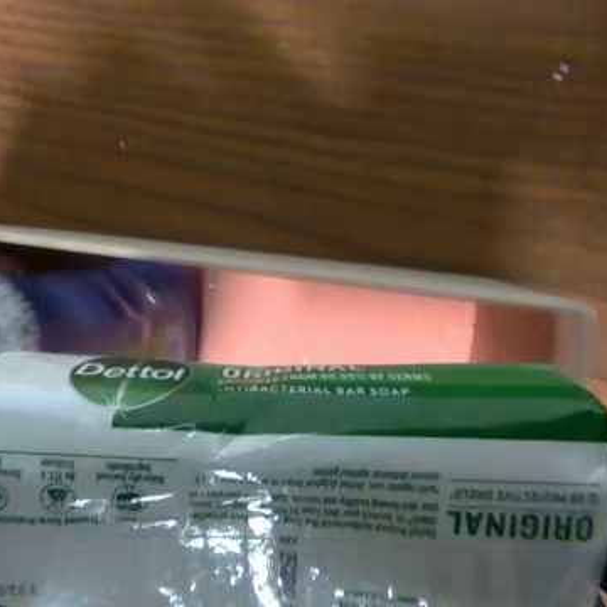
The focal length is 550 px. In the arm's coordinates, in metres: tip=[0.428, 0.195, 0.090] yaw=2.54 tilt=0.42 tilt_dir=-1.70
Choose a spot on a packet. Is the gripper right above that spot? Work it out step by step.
Packet: at (149, 481)
Spot straight below the gripper: (257, 501)
Error right in the image ~ -0.008 m
Error up in the image ~ 0.014 m
Image right, in the arm's axes = (cos(yaw), sin(yaw)) = (cos(2.54), sin(2.54)) = (-0.824, 0.566)
Image up, in the arm's axes = (-sin(yaw), cos(yaw)) = (-0.566, -0.824)
Move = error right * image right + error up * image up = -0.008 * (-0.824, 0.566) + 0.014 * (-0.566, -0.824) = (-0.001, -0.016) m
New position = tip + move = (0.428, 0.195) + (-0.001, -0.016) = (0.427, 0.179) m
Distance to move = sqrt((-0.001)**2 + (-0.016)**2) = 0.016 m
Lined up (within 0.02 m)? 0.016 < 0.02, so yes
